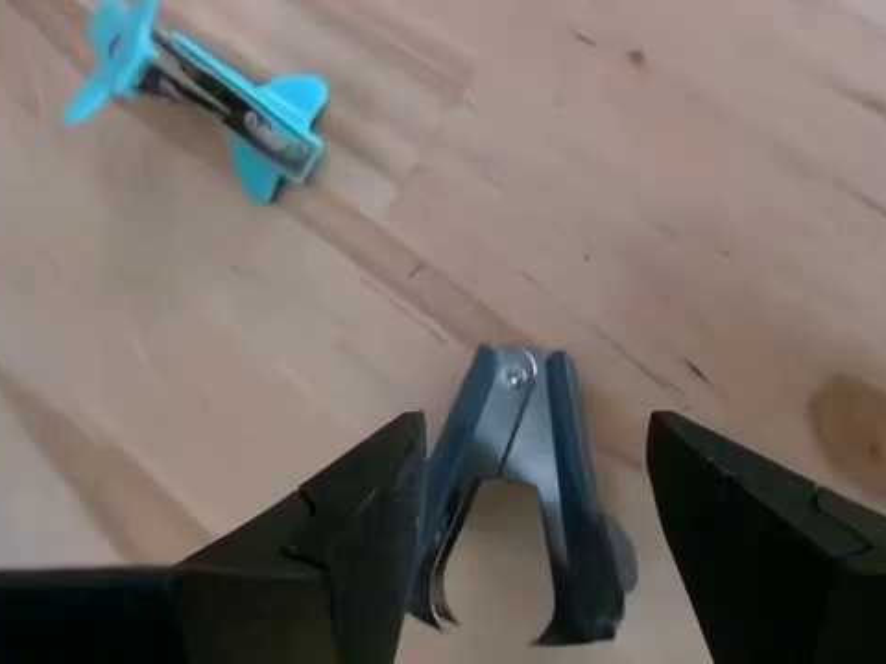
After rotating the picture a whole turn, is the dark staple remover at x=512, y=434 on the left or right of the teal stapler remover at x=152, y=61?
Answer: Right.
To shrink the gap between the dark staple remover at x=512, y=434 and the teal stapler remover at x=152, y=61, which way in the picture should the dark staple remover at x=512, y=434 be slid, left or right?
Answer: Left.
